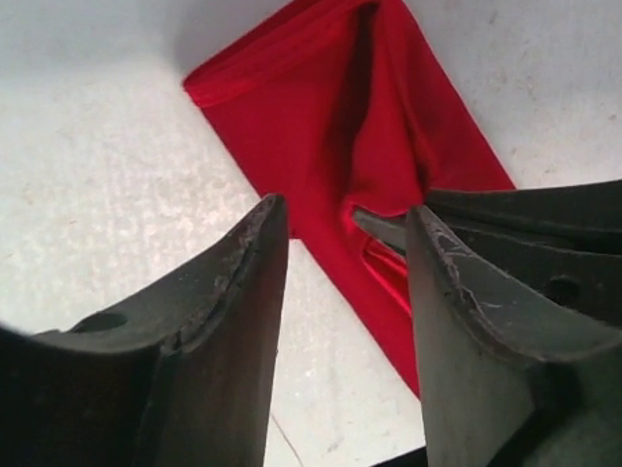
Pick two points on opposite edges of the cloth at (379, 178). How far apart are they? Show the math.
Actual size: about 8.5 cm
Edge pixels: (297, 237), (469, 116)
Size in the image = sqrt((469 - 297)^2 + (237 - 116)^2) = 210 px
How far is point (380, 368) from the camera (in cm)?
27.3
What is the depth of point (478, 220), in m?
0.172
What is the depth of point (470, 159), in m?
0.243
